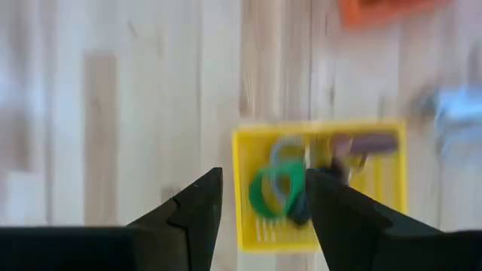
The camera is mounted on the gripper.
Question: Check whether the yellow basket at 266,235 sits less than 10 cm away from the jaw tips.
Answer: Nope.

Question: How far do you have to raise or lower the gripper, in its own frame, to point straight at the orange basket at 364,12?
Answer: 8.8 cm up.

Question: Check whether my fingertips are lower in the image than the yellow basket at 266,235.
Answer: Nope.

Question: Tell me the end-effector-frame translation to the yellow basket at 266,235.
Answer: 1.3 cm right, 11.4 cm down, 8.8 cm forward.

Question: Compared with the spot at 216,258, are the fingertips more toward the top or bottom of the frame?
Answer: Top.

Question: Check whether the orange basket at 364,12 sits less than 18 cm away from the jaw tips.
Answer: Nope.

